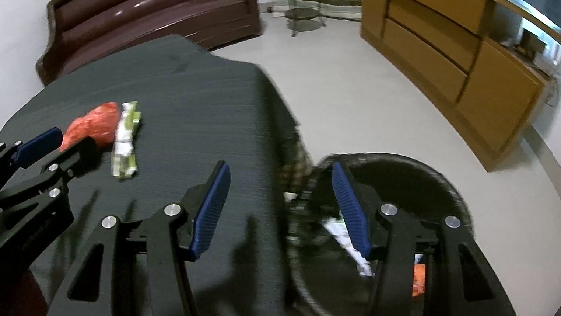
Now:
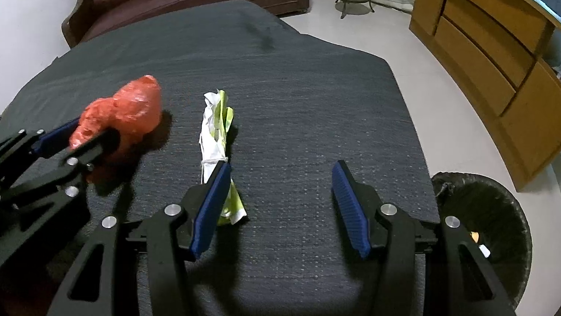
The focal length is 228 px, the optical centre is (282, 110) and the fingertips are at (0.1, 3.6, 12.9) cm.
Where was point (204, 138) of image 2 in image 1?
[118, 137]
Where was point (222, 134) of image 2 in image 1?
[129, 133]
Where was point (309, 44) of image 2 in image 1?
[213, 63]
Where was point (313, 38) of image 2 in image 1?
[222, 56]
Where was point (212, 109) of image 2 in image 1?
[126, 114]
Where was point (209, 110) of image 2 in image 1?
[124, 115]
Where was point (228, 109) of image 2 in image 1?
[136, 113]
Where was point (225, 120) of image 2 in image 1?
[132, 121]
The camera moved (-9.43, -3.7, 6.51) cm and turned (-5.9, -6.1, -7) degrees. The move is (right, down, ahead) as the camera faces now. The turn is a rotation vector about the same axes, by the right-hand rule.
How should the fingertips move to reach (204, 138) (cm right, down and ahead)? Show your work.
In image 1: (118, 137)
Lens distortion: too large to triangulate
Depth by eye ≈ 14.2 cm
Right of the camera ≈ -5.1 cm
Down from the camera ≈ 1.8 cm
From the fingertips = (right, down, depth) - fingertips = (-5.1, 1.8, 14.2) - (0.1, 3.6, 12.9) = (-5.2, -1.8, 1.3) cm
Between the fingers? no
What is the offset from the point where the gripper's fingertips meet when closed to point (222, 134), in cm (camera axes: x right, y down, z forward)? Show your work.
In image 1: (129, 133)
Lens distortion: too large to triangulate
Depth by eye ≈ 14.6 cm
Right of the camera ≈ -4.0 cm
Down from the camera ≈ 1.6 cm
From the fingertips = (right, down, depth) - fingertips = (-4.0, 1.6, 14.6) - (0.1, 3.6, 12.9) = (-4.1, -2.0, 1.7) cm
Between the fingers? no
